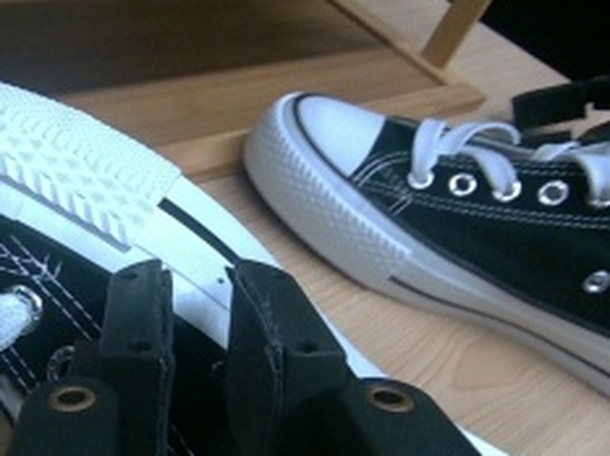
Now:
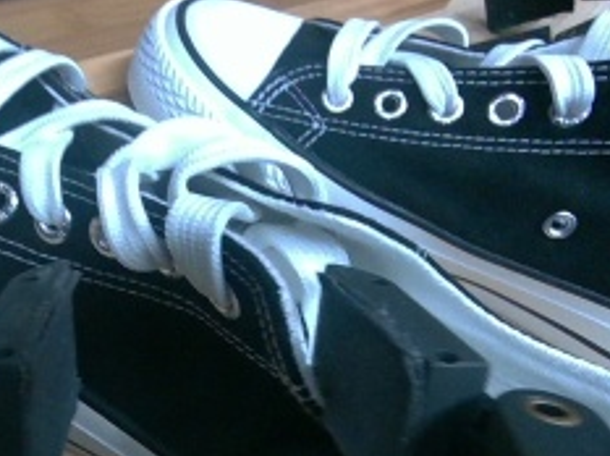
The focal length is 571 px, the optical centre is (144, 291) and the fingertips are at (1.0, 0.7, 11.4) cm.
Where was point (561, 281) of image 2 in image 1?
[599, 328]
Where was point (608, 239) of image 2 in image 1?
out of view
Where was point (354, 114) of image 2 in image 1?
[434, 190]
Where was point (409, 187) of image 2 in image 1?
[476, 247]
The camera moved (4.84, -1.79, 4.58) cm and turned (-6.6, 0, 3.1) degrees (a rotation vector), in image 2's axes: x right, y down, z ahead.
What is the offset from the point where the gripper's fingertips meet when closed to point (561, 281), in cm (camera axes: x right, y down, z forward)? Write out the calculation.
In image 1: (599, 328)
Lens distortion: small
With the camera's turn undone = (599, 328) rotated by (6.6, 0, -3.1) degrees = (599, 237)
Disparity in y = 237 - 281 = -44 px
Pixels from centre = 237 - 291 = -54 px
Depth = (focal length · move down - pixels from centre · move ahead) / disparity = (571 · (-1.79) - (-54) · 4.58) / (-44) = (-1022.09 - (-247.32)) / (-44) = -774.77 / (-44) = 17.6 cm
Right of the camera = (x - centre x) · depth / focal length = (561 - 144) · 17.6 / 571 = 12.9 cm
Down from the camera = (y - centre y) · depth / focal length = (281 - 291) · 17.6 / 571 = -0.3 cm
Offset = (right, down, depth) - fingertips = (12.9, -0.3, 17.6) - (1.0, 0.7, 11.4) = (11.9, -1.0, 6.2) cm
Is that point where the fingertips would close? no
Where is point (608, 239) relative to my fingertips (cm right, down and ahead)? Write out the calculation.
In image 1: out of view, so can't triangulate
Estimated depth ≈ 16.4 cm
Right of the camera ≈ 13.5 cm
Down from the camera ≈ -1.5 cm
Offset = (right, down, depth) - fingertips = (13.5, -1.5, 16.4) - (1.0, 0.7, 11.4) = (12.5, -2.2, 5.0) cm
Is that point where the fingertips would close? no
